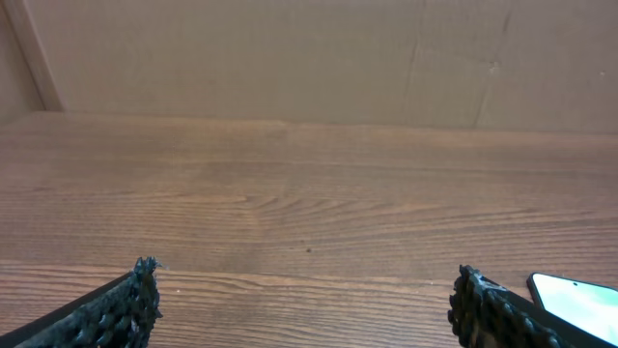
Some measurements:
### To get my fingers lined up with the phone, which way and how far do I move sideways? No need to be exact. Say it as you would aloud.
right two hundred forty-one millimetres

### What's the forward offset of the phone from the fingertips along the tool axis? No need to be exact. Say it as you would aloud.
one hundred twenty-nine millimetres

